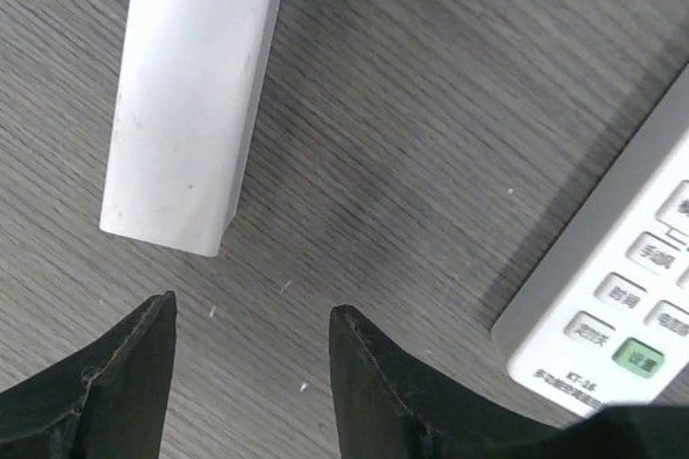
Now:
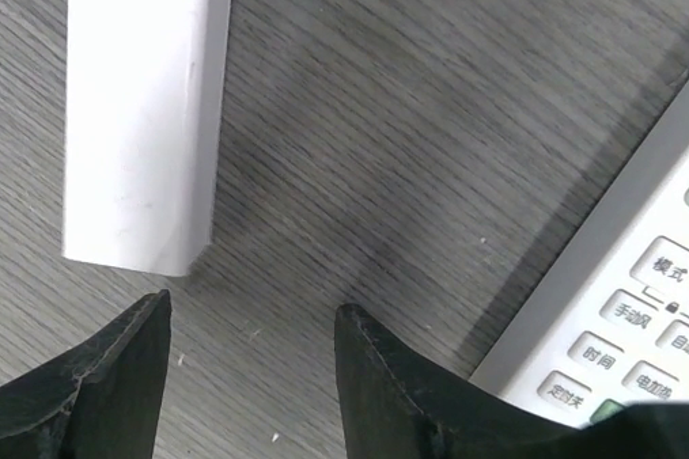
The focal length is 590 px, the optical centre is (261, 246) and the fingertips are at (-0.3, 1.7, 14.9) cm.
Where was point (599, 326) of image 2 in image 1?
[625, 267]
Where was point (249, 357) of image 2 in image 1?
[280, 308]
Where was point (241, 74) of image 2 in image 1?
[281, 27]
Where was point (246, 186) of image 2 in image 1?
[282, 138]
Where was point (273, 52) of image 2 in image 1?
[313, 5]
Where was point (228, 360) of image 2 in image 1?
[260, 311]
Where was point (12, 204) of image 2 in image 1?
[46, 157]
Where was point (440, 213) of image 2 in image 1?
[471, 165]
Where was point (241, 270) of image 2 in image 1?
[274, 222]
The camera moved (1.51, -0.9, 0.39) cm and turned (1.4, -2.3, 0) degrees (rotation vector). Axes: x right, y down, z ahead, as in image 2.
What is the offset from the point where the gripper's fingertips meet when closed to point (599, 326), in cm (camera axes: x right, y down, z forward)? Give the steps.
Match in image 1: (625, 267)
Lens distortion: small
Without the rotation = (625, 267) rotated by (-1.4, 2.3, 0) degrees = (659, 282)
Shift in x = 659 - 599 = 60 px
Pixels from centre = 659 - 261 = 398 px
Depth = (focal length * move right - pixels from centre * move ahead) / shift = (590 * 1.51 - 398 * 0.39) / 60 = (890.9 - 155.22) / 60 = 735.68 / 60 = 12.3 cm
Right of the camera = (x - centre x) * depth / focal length = (599 - 261) * 12.3 / 590 = 7.0 cm
Down from the camera = (y - centre y) * depth / focal length = (326 - 246) * 12.3 / 590 = 1.7 cm
Offset = (right, down, depth) - fingertips = (7.0, 1.7, 12.3) - (-0.3, 1.7, 14.9) = (7.3, 0.0, -2.6) cm
Would the fingertips close on that exact spot? no
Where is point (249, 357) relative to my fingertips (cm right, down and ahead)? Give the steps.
Match in image 1: (280, 308)
Lens distortion: small
Without the rotation = (280, 308) rotated by (-1.4, 2.3, 0) degrees = (304, 323)
Shift in x = 304 - 249 = 55 px
Pixels from centre = 304 - 261 = 43 px
Depth = (focal length * move right - pixels from centre * move ahead) / shift = (590 * 1.51 - 43 * 0.39) / 55 = (890.9 - 16.77) / 55 = 874.13 / 55 = 15.9 cm
Right of the camera = (x - centre x) * depth / focal length = (249 - 261) * 15.9 / 590 = -0.3 cm
Down from the camera = (y - centre y) * depth / focal length = (357 - 246) * 15.9 / 590 = 3.0 cm
Offset = (right, down, depth) - fingertips = (-0.3, 3.0, 15.9) - (-0.3, 1.7, 14.9) = (0.0, 1.3, 1.0) cm
Would the fingertips close on that exact spot? maybe
